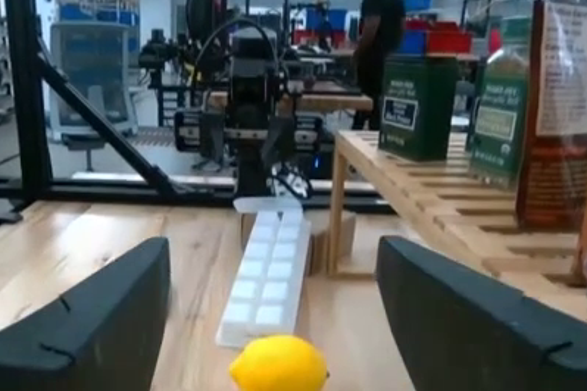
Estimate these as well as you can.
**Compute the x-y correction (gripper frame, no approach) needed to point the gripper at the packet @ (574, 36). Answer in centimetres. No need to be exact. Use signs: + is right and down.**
15, -4

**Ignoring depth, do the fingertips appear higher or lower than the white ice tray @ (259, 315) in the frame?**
higher

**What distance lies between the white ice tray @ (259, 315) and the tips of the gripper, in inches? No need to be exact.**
13

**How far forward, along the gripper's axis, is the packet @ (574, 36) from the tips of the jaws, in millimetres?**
132

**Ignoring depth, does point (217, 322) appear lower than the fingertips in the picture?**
yes

